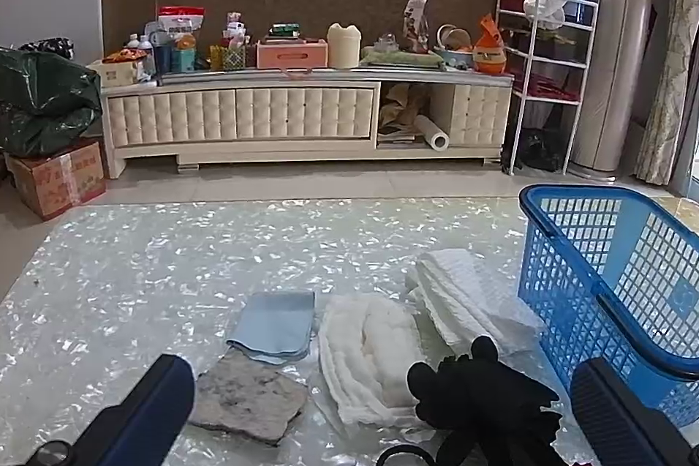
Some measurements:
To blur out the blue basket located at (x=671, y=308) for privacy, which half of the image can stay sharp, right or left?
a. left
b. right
a.
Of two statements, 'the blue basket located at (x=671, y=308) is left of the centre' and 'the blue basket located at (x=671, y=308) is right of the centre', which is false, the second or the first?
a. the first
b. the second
a.
